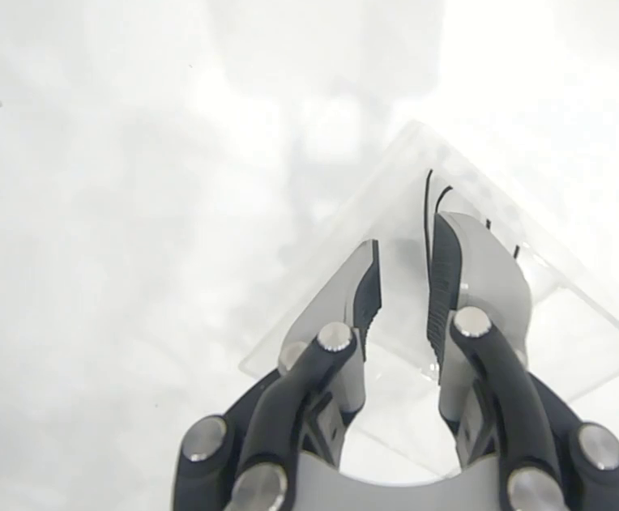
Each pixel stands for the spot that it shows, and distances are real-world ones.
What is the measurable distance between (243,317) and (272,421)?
103 mm

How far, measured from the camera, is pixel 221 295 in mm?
172

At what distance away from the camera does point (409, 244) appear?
137 millimetres

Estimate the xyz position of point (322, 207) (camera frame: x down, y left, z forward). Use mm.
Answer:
(-18, -7, 138)

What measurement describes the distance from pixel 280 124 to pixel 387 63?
0.041 m

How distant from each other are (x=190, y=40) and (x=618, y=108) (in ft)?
0.450

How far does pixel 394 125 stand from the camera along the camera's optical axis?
0.382ft

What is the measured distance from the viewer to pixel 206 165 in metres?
0.141

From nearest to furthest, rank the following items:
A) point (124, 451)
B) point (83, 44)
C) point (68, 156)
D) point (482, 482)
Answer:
1. point (482, 482)
2. point (83, 44)
3. point (68, 156)
4. point (124, 451)

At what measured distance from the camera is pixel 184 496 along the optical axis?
73 millimetres

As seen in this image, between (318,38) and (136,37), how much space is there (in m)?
0.056

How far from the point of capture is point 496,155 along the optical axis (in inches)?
4.38

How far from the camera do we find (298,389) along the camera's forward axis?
79 mm

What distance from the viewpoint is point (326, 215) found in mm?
139

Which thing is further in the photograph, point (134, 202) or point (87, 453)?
point (87, 453)

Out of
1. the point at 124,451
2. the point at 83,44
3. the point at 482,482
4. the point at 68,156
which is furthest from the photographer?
the point at 124,451

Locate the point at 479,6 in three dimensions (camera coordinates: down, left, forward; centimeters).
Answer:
(-7.3, -4.9, 9.3)

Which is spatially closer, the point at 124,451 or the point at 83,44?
the point at 83,44

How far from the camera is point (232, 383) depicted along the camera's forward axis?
0.199 meters

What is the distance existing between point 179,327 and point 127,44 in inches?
4.52

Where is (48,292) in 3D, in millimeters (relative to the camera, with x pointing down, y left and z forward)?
(15, 106, 190)

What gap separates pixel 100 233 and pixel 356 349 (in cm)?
12.7
